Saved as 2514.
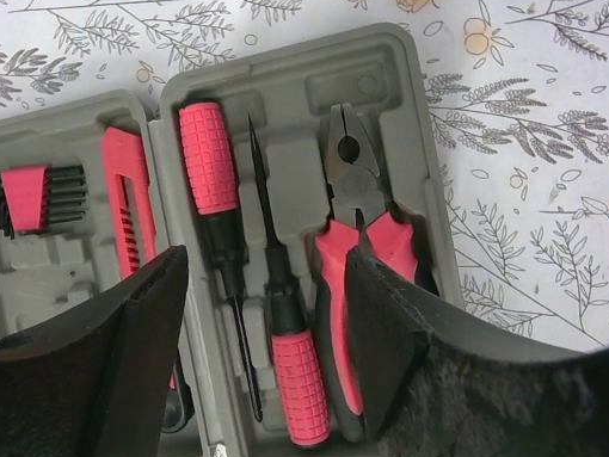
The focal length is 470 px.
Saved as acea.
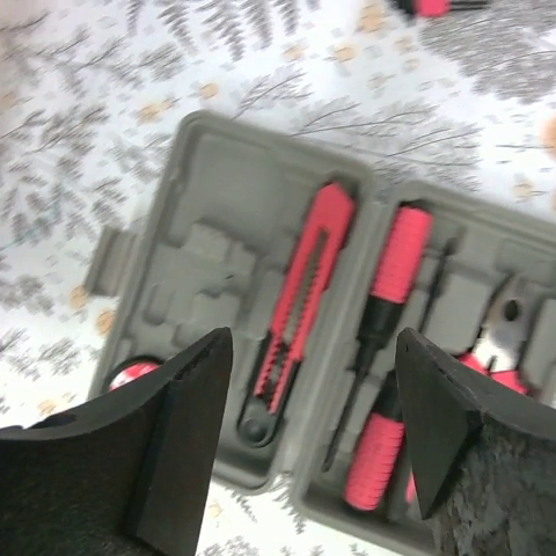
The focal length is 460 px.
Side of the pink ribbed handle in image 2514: left.
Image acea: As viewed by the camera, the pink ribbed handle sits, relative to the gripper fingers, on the right.
